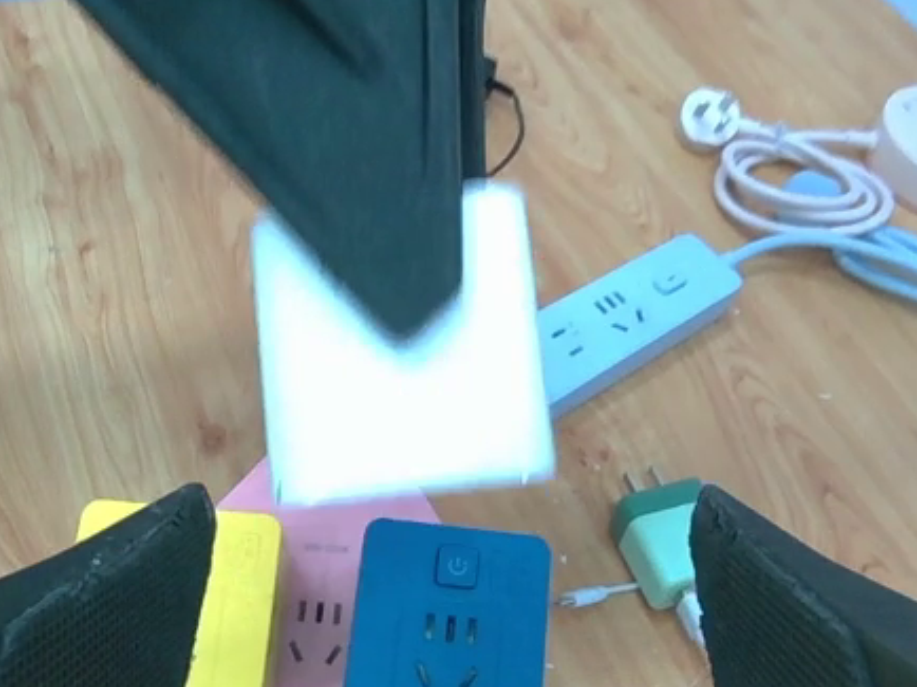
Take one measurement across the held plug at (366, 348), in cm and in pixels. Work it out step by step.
True size: about 3.9 cm
Opposite edges: (260, 360), (537, 329)
Size in pixels = sqrt((537 - 260)^2 + (360 - 329)^2) = 279 px
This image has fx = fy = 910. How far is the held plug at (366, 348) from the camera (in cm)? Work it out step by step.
Distance = focal length * true size / size in pixels = 910 * 3.9 / 279 = 12.7 cm
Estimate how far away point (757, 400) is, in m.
0.460
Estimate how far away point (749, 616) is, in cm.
11.4
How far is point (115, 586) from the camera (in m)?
0.110
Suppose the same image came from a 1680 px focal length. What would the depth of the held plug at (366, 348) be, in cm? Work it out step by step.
Distance = focal length * true size / size in pixels = 1680 * 3.9 / 279 = 23.5 cm
